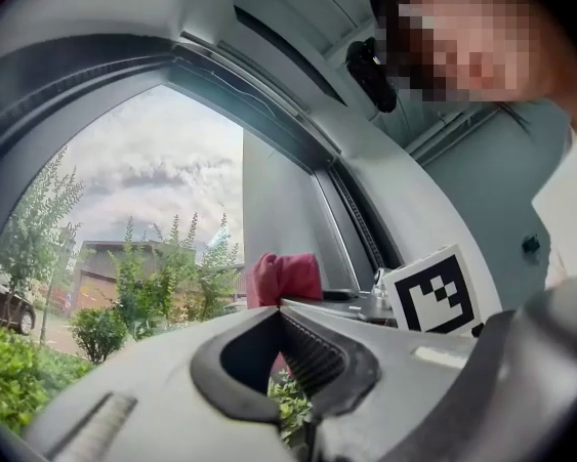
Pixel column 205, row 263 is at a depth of 1.999 m.
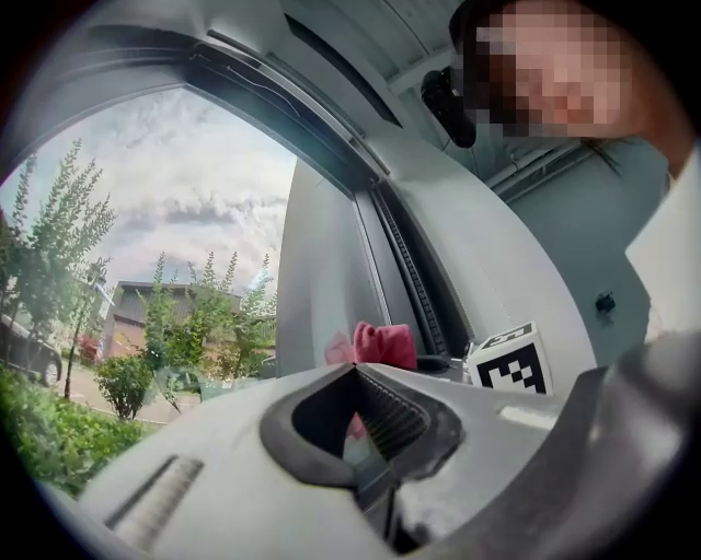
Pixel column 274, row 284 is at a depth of 2.155 m.
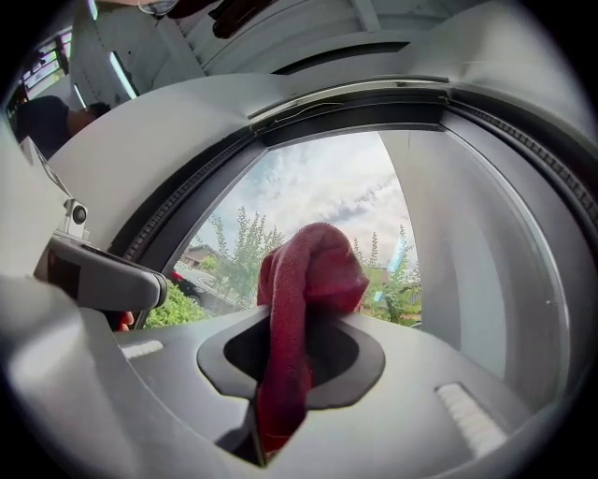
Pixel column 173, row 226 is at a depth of 0.255 m.
